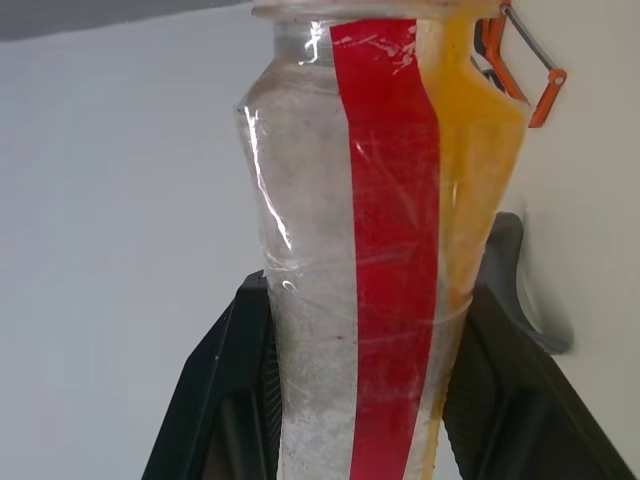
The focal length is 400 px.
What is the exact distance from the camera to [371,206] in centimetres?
6.2

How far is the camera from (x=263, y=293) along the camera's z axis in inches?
3.01

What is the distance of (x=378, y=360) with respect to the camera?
7.0 cm

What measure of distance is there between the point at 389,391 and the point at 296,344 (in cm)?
1.9

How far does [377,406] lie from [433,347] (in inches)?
0.64

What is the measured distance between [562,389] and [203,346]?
0.194 feet

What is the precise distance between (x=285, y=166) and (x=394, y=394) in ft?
0.151

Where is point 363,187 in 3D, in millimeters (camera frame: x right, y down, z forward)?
(6, -8, 61)

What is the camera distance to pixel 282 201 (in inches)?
2.57

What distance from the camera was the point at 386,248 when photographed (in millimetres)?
63

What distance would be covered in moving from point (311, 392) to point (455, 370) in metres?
0.027

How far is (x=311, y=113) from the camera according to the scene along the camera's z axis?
0.204 ft

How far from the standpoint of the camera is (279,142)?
2.49 inches

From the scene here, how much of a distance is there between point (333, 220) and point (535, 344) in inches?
1.55

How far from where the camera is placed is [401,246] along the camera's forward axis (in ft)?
0.207

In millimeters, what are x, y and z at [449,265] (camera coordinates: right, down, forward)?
(20, 4, 65)

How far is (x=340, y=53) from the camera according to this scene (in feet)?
0.198

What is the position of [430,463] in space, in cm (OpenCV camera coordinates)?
(2.2, 4.7, 8.2)
